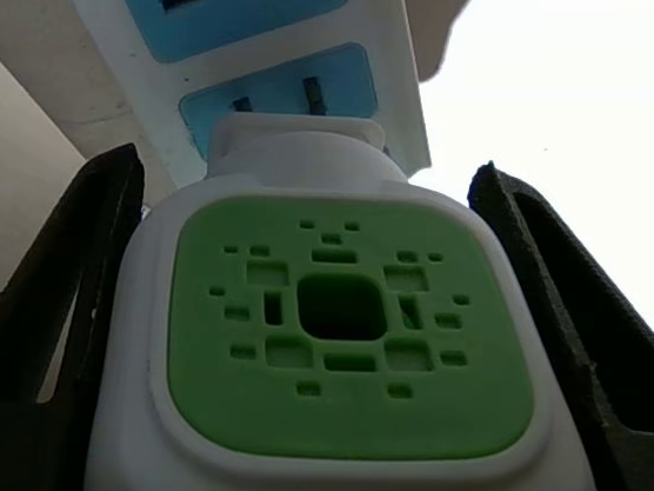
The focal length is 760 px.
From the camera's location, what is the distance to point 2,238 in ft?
4.004

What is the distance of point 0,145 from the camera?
1074 millimetres

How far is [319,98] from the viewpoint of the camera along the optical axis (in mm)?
162

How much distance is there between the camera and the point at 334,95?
16.2cm
